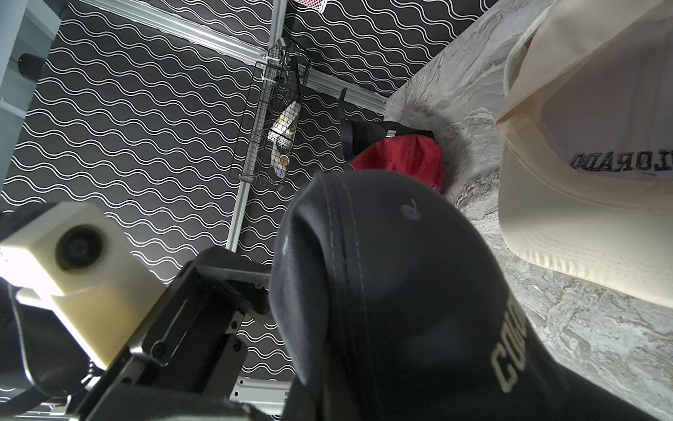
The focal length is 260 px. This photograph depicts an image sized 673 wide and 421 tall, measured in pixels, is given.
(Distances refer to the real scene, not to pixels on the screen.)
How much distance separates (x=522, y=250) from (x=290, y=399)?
0.982 feet

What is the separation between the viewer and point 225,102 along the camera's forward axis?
77.0 centimetres

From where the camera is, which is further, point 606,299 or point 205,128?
point 205,128

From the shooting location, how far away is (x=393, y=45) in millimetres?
684

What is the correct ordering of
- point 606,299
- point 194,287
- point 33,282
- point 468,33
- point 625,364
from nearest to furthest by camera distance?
point 33,282 < point 194,287 < point 625,364 < point 606,299 < point 468,33

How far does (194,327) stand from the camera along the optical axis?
0.153 metres

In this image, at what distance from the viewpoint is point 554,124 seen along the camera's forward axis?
0.277 meters

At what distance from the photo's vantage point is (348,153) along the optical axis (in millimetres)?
667

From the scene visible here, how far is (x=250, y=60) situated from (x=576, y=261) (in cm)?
87.5

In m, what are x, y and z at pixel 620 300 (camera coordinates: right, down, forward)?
(0.267, 0.080, 0.261)

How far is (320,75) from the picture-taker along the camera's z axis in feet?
2.783

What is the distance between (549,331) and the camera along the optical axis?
30.7 cm

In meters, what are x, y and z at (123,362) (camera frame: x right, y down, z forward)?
(-0.116, 0.077, 0.132)

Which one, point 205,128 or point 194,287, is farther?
point 205,128

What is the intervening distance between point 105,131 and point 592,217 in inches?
38.40

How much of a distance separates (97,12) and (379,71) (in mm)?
801

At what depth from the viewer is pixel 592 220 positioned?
0.258m

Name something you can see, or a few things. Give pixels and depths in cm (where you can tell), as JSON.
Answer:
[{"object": "cream cap", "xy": [602, 146], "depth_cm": 26.4}, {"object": "dark cap", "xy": [382, 286]}, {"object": "red cap", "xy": [403, 154], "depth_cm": 55.4}]
